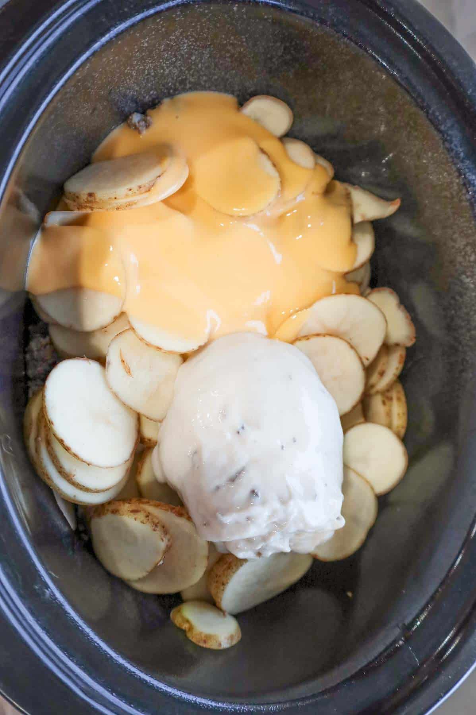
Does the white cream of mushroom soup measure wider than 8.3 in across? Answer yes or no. No.
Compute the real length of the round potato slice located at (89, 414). 2.2 in or so.
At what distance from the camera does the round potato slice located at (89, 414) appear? Approximately 18.1 in.
